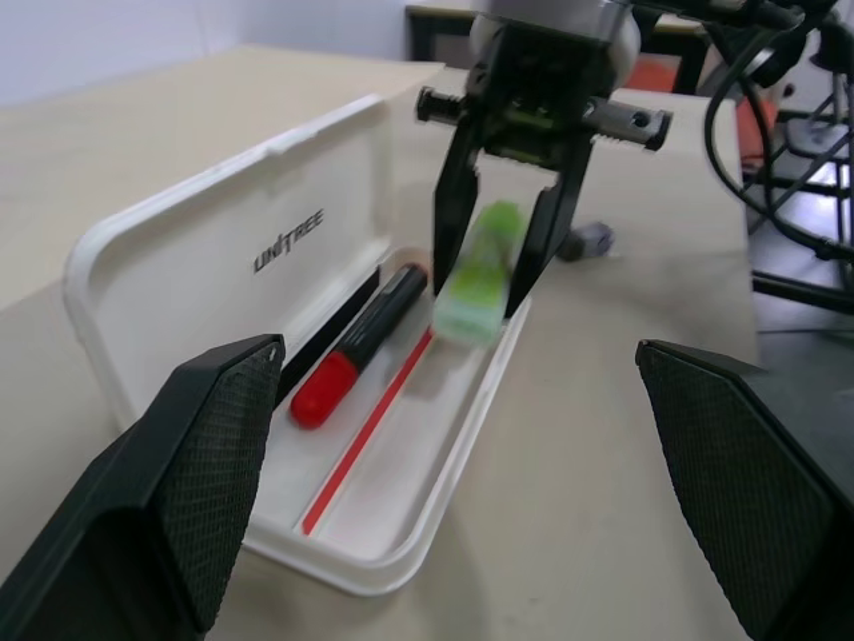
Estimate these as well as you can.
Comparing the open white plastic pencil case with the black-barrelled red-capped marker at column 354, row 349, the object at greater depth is the black-barrelled red-capped marker.
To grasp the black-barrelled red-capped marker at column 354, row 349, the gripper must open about 0.017 m.
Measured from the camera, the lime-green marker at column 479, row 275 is 0.227 m away.
